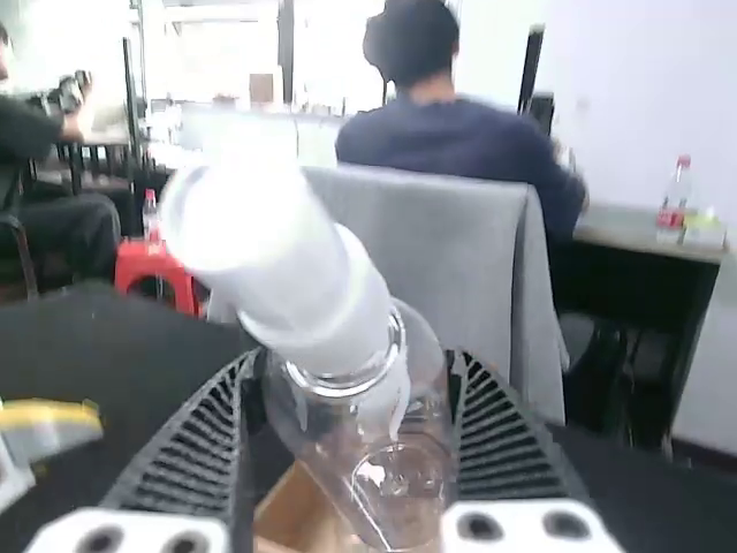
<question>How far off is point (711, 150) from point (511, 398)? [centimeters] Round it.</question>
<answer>~180 cm.</answer>
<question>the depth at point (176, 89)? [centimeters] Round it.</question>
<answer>~284 cm.</answer>
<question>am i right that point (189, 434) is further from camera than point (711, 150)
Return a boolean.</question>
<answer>False</answer>
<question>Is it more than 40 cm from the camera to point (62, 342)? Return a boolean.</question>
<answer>True</answer>
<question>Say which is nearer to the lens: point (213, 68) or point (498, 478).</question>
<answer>Point (498, 478).</answer>
